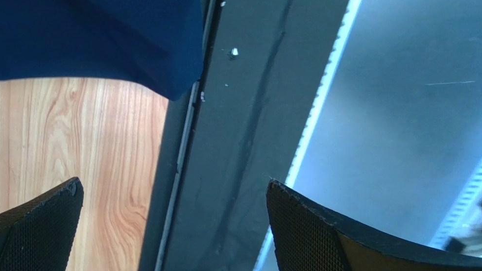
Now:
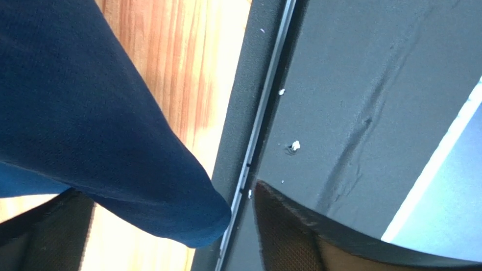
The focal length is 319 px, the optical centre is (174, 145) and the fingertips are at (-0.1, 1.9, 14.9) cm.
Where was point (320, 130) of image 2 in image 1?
[251, 39]
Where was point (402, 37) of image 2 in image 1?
out of view
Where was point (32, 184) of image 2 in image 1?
[27, 64]
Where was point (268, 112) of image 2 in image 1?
[213, 21]
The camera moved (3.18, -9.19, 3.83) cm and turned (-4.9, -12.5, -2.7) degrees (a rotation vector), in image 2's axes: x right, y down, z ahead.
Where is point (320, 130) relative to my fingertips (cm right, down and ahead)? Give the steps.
Same point in image 1: (251, 39)
Lens distortion: small
Without the rotation = (251, 39) rotated by (4.9, 12.5, 2.7) degrees = (341, 3)
Shift in y = 3 - 130 = -127 px
Pixels from centre = 3 - 145 = -142 px
Depth = (focal length × move down - pixels from centre × move ahead) / shift = (319 × (-9.19) - (-142) × 3.83) / (-127) = (-2931.61 - (-543.86)) / (-127) = -2387.75 / (-127) = 18.8 cm
Right of the camera = (x - centre x) × depth / focal length = (320 - 174) × 18.8 / 319 = 8.6 cm
Down from the camera = (y - centre y) × depth / focal length = (130 - 145) × 18.8 / 319 = -0.9 cm
From the fingertips = (right, down, depth) - fingertips = (8.6, -0.9, 18.8) - (-0.1, 1.9, 14.9) = (8.7, -2.8, 3.9) cm
If I closed now, would that point be between the fingertips? no
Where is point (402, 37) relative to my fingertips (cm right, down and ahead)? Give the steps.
Same point in image 1: out of view, so can't triangulate
Depth ≈ 16.3 cm
Right of the camera ≈ 11.8 cm
Down from the camera ≈ -5.6 cm
From the fingertips = (right, down, depth) - fingertips = (11.8, -5.6, 16.3) - (-0.1, 1.9, 14.9) = (11.9, -7.5, 1.4) cm
If I closed now, would that point be between the fingertips? no
